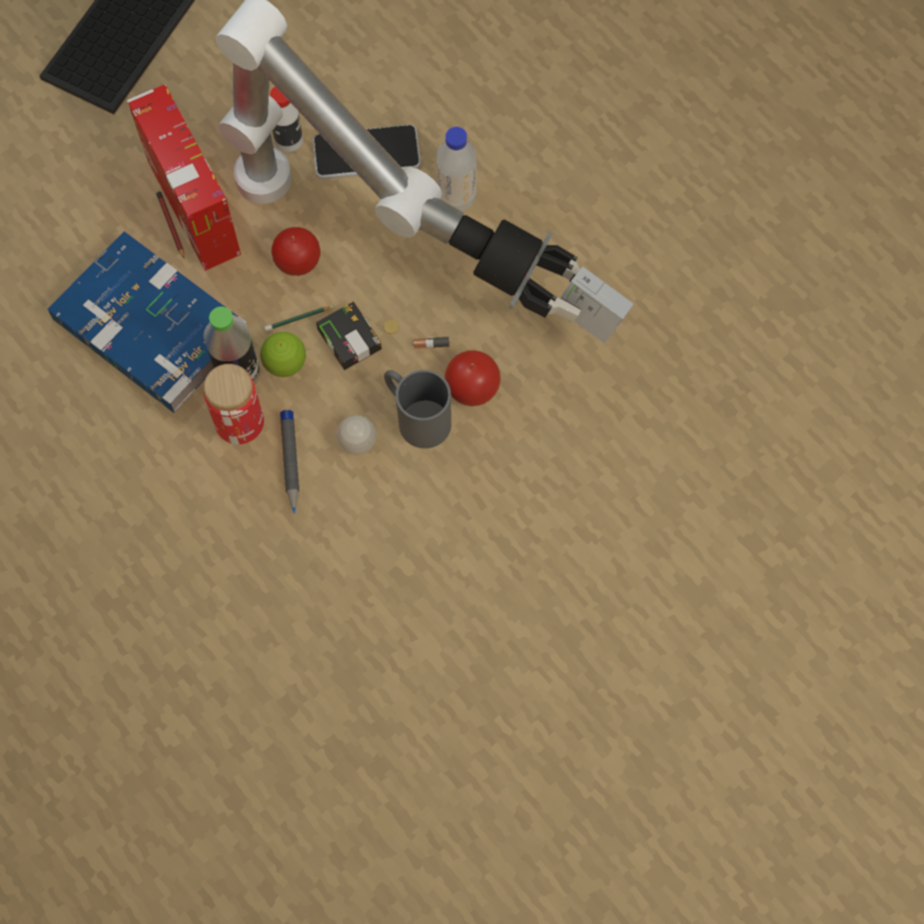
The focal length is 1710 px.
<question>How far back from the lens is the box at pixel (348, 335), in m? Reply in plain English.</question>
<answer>Maybe 2.37 meters.</answer>
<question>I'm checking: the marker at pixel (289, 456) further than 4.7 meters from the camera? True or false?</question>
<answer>False</answer>
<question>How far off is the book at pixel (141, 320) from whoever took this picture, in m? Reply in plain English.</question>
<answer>2.38 meters or so.</answer>
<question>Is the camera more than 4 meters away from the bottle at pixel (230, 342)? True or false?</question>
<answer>False</answer>
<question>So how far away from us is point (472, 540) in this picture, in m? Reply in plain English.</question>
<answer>Its depth is about 2.29 meters.</answer>
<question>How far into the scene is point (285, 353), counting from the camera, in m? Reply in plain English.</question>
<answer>The depth is 2.33 meters.</answer>
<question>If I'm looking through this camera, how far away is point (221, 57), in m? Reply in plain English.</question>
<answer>Point (221, 57) sits about 2.57 meters away.</answer>
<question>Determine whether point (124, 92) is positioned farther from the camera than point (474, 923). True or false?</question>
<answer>True</answer>
